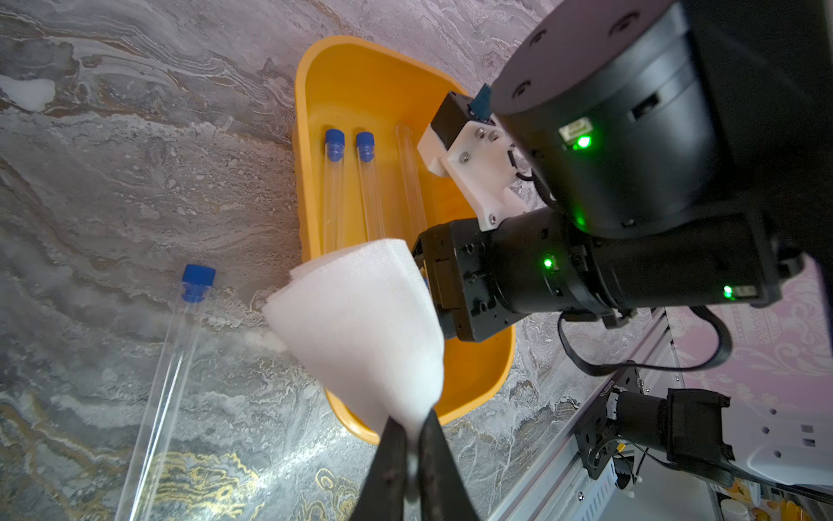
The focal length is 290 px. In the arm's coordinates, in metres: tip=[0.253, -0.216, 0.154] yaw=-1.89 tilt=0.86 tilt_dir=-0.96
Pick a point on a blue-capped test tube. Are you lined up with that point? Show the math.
Blue-capped test tube: at (365, 145)
Spot straight below the gripper: (301, 363)
Error right in the picture: about 0.039 m
Error up in the picture: about 0.166 m
Picture right, in the arm's axes = (cos(yaw), sin(yaw)) = (cos(-1.89), sin(-1.89)) = (-0.314, -0.949)
Picture up, in the arm's axes = (-sin(yaw), cos(yaw)) = (0.949, -0.314)
Move = error right * picture right + error up * picture up = 0.039 * (-0.314, -0.949) + 0.166 * (0.949, -0.314) = (0.145, -0.089) m
Goal = tip + move = (0.253, -0.216) + (0.145, -0.089) = (0.398, -0.305) m
Length of the move = sqrt(0.145^2 + (-0.089)^2) = 0.170 m
Lined up (within 0.02 m)? 0.170 >= 0.02, so no
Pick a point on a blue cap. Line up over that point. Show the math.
Blue cap: at (198, 275)
Spot straight below the gripper: (301, 363)
Error right in the picture: about -0.066 m
Error up in the picture: about 0.054 m
Picture right, in the arm's axes = (cos(yaw), sin(yaw)) = (cos(-1.89), sin(-1.89)) = (-0.314, -0.949)
Picture up, in the arm's axes = (-sin(yaw), cos(yaw)) = (0.949, -0.314)
Move = error right * picture right + error up * picture up = -0.066 * (-0.314, -0.949) + 0.054 * (0.949, -0.314) = (0.072, 0.046) m
Goal = tip + move = (0.253, -0.216) + (0.072, 0.046) = (0.325, -0.170) m
Length of the move = sqrt(0.072^2 + 0.046^2) = 0.085 m
Lined up already (within 0.02 m)? 0.085 >= 0.02, so no
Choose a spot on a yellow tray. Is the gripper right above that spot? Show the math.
Yellow tray: at (362, 87)
Spot straight below the gripper: (301, 363)
Error right in the picture: about 0.028 m
Error up in the picture: about 0.203 m
Picture right, in the arm's axes = (cos(yaw), sin(yaw)) = (cos(-1.89), sin(-1.89)) = (-0.314, -0.949)
Picture up, in the arm's axes = (-sin(yaw), cos(yaw)) = (0.949, -0.314)
Move = error right * picture right + error up * picture up = 0.028 * (-0.314, -0.949) + 0.203 * (0.949, -0.314) = (0.184, -0.090) m
Goal = tip + move = (0.253, -0.216) + (0.184, -0.090) = (0.437, -0.306) m
Length of the move = sqrt(0.184^2 + (-0.090)^2) = 0.205 m
Lined up (within 0.02 m)? 0.205 >= 0.02, so no
